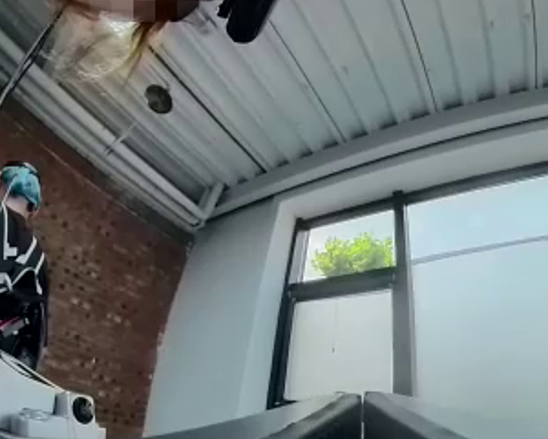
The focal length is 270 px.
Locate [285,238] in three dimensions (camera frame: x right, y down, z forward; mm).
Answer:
(95, 159, 2338)

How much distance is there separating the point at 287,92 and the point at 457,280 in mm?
1726

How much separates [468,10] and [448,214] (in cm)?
134.0

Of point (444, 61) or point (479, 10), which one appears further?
point (444, 61)

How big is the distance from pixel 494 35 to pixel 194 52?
1917 mm

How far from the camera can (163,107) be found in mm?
1758

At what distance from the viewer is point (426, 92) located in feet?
5.298

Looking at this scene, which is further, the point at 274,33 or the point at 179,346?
the point at 179,346

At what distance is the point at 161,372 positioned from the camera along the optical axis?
2.186 meters

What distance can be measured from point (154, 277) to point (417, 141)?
8.175 ft

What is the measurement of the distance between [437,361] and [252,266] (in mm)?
1458

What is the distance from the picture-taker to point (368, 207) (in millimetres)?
2144

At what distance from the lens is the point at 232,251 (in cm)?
242.6

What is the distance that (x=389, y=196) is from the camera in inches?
80.51

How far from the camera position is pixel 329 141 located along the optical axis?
7.179ft

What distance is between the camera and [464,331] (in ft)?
3.891

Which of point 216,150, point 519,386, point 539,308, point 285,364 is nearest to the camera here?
point 519,386

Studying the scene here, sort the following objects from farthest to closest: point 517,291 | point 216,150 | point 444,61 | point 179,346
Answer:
point 216,150
point 179,346
point 444,61
point 517,291

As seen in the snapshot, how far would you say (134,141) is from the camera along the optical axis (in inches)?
102.89

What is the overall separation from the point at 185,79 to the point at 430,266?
7.197ft

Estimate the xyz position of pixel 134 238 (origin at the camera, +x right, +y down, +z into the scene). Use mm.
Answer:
(-1270, 149, 2532)

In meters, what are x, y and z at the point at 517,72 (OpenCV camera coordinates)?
(1.473, -1.044, 1.238)

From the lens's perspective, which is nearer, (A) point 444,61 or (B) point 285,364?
(A) point 444,61
